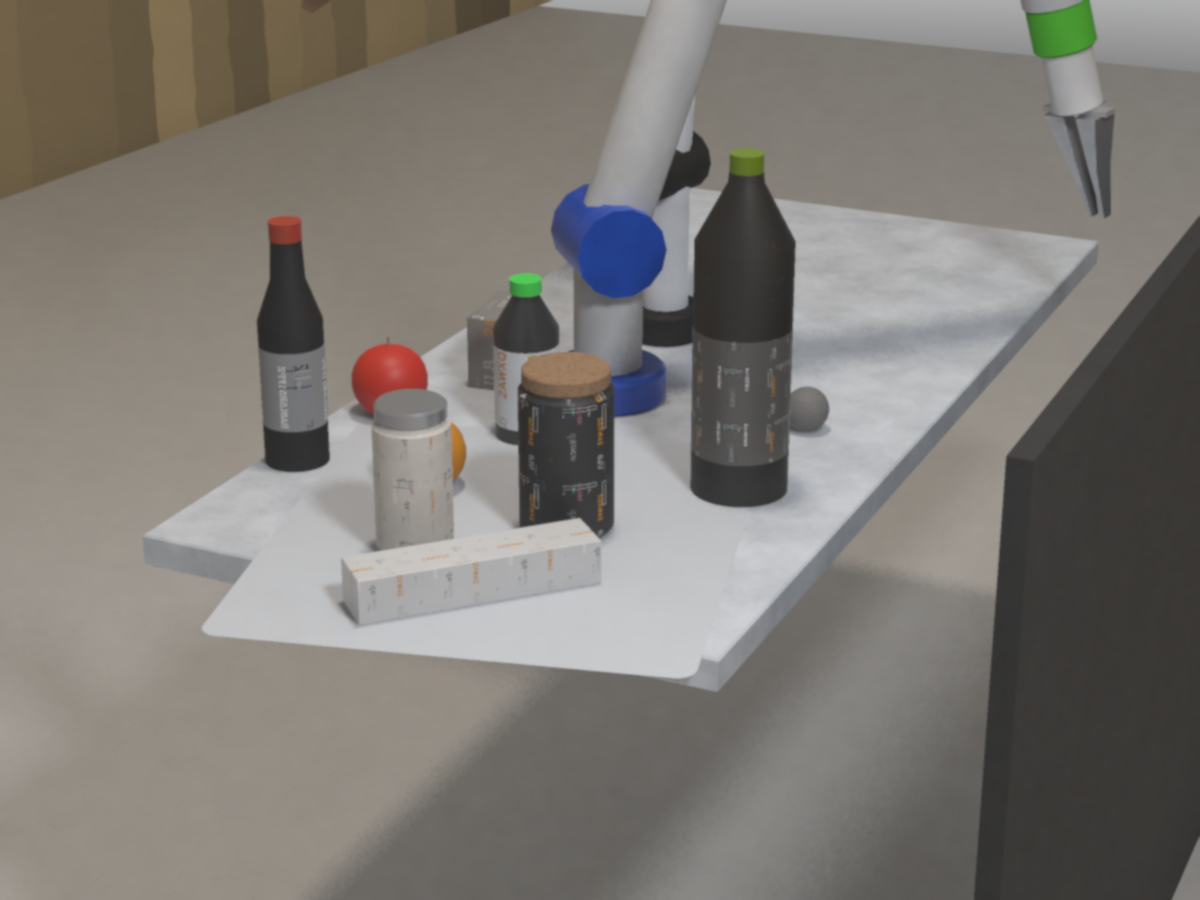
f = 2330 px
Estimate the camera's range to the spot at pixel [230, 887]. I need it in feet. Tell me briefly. 8.5 ft from the camera.
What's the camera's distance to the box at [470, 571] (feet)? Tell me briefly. Roughly 6.1 ft.
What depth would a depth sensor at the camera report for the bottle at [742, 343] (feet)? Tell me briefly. About 6.6 ft from the camera.
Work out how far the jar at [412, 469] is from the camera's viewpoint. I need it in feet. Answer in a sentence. It's roughly 6.3 ft from the lens.
